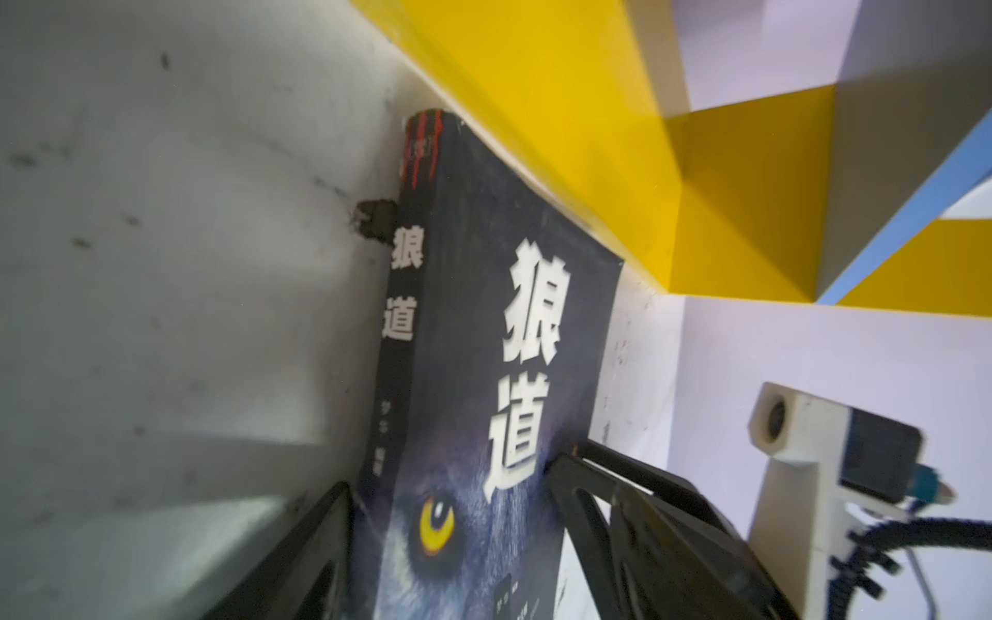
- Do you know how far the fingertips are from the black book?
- About 6.4 cm
